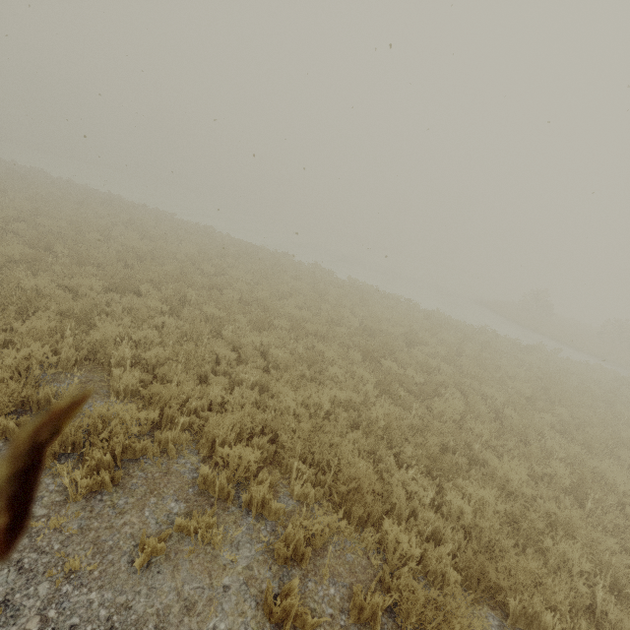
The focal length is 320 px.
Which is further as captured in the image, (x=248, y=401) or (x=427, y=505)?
(x=248, y=401)

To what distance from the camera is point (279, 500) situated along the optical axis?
417 cm

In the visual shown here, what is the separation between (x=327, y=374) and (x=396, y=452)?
7.70ft

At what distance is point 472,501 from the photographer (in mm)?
4555

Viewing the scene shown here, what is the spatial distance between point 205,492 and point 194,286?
7.41 m

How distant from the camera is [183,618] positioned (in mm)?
2773

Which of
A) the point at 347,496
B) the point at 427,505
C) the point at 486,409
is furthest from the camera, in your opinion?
the point at 486,409

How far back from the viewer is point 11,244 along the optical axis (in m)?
8.71

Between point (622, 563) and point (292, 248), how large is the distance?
27671mm

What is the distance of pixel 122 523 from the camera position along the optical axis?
3352 mm

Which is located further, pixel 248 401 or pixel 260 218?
pixel 260 218

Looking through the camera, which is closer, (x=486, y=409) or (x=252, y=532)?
(x=252, y=532)

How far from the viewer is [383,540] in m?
3.79

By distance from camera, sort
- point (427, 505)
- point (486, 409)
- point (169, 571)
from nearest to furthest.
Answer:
point (169, 571), point (427, 505), point (486, 409)

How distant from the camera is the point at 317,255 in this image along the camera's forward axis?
29.7m

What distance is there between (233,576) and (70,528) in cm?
168

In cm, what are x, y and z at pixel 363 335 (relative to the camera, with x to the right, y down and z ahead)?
(157, 65, 1012)

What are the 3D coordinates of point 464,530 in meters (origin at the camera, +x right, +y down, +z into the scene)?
(2.13, 3.07, 4.49)

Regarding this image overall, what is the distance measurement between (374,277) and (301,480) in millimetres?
24131

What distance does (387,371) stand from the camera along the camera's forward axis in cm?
838
